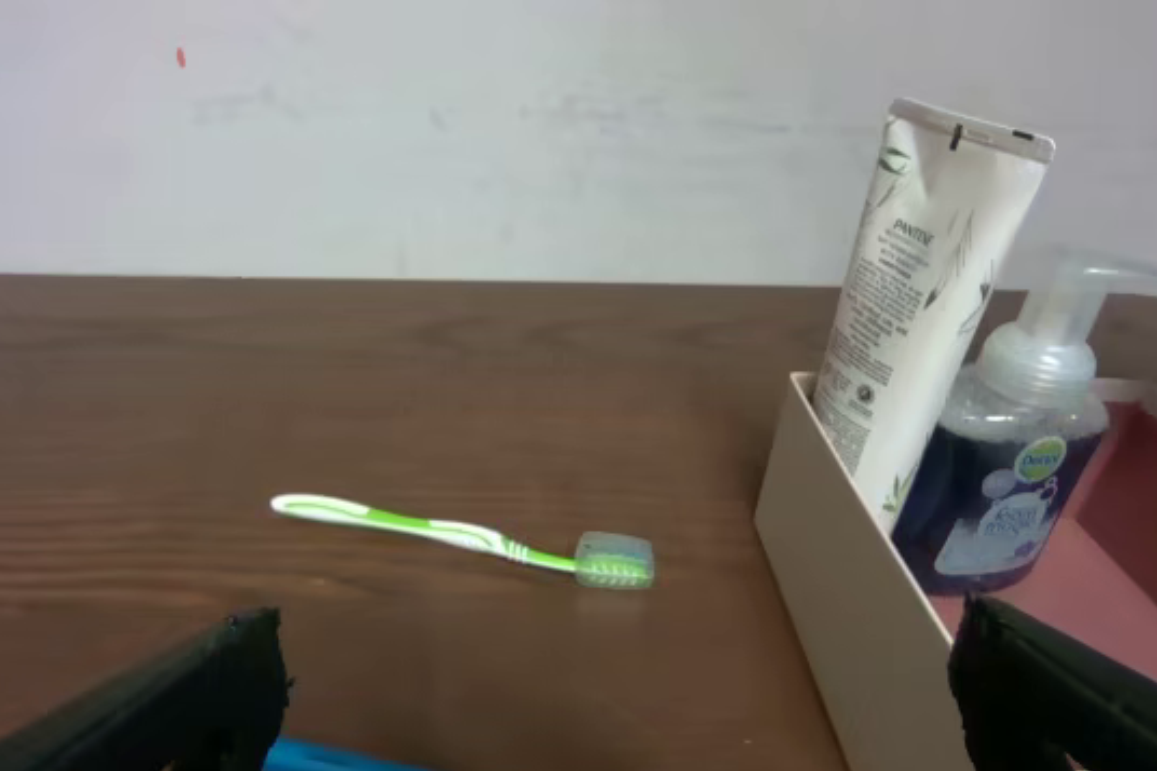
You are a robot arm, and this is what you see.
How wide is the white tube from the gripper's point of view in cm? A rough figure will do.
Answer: 5 cm.
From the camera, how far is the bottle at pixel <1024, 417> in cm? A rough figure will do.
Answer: 28 cm.
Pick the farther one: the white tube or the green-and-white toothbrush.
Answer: The green-and-white toothbrush.
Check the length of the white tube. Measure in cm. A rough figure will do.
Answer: 13 cm.
